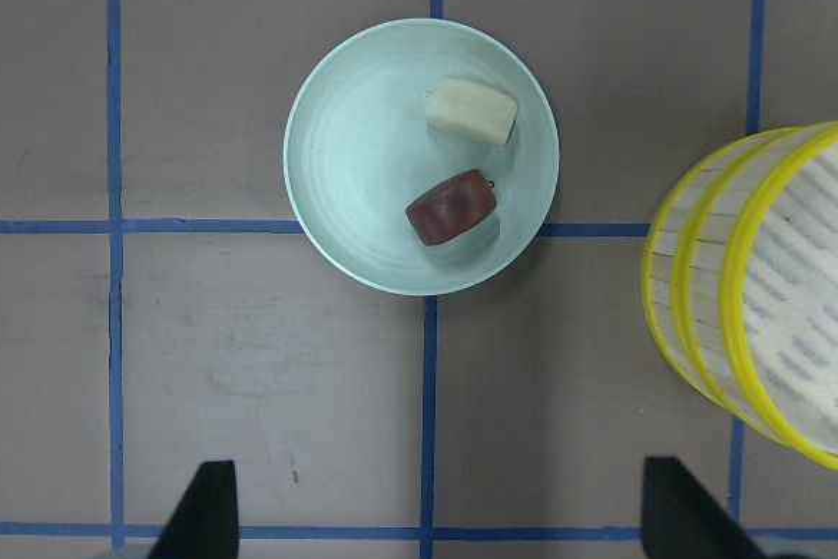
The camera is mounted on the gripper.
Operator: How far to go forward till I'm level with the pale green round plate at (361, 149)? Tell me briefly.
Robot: Estimated 35.0 cm.
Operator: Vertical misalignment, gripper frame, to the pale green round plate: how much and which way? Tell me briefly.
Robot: Target offset 8.4 cm up.
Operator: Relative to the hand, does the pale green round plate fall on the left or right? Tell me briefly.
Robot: Confirmed: left.
